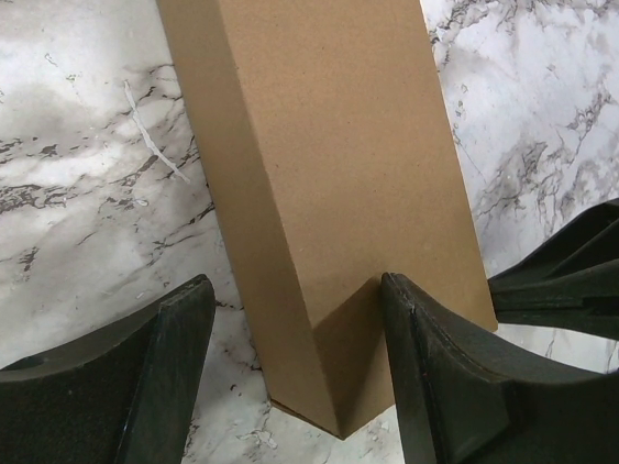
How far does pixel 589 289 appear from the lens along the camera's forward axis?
0.171 m

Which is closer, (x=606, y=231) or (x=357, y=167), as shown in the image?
(x=357, y=167)

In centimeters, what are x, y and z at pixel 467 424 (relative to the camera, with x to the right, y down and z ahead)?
(2.5, 3.0, 6.7)

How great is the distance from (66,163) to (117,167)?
16 millimetres

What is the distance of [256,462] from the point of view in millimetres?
175

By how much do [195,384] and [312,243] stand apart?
0.054 meters

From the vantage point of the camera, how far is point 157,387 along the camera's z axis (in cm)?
9.5

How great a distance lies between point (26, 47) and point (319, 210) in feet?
0.362

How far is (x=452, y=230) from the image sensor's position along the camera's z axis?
17.2 centimetres

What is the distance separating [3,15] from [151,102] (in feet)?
0.164

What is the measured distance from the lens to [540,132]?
321mm

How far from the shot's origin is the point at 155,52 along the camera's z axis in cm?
16.5

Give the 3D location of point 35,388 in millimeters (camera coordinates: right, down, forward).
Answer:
(-35, 20, 56)

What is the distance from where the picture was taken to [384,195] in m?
0.152

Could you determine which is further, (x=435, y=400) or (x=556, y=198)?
(x=556, y=198)

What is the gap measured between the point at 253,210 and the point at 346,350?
0.055 meters

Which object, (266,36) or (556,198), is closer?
(266,36)

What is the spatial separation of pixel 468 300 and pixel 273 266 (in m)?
0.085

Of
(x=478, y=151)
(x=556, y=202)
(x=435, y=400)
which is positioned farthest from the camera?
(x=556, y=202)

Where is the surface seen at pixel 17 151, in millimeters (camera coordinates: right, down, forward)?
(-93, -26, 138)

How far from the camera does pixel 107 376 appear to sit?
0.073m

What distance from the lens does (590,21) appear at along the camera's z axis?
1.280ft

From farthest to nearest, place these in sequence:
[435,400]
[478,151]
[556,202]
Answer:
[556,202] → [478,151] → [435,400]
